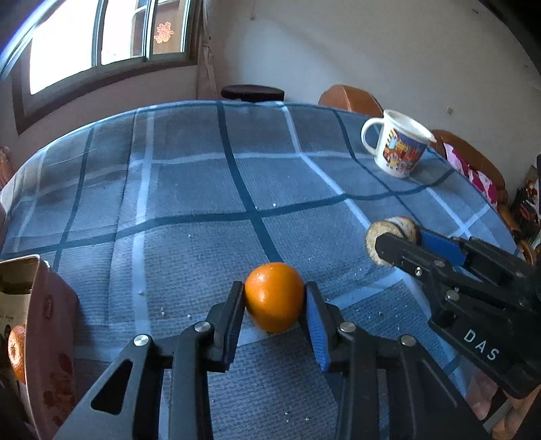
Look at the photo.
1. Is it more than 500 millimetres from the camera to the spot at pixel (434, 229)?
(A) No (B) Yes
A
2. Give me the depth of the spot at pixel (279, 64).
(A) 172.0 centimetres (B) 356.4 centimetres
A
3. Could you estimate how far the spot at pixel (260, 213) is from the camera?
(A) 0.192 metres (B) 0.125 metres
A
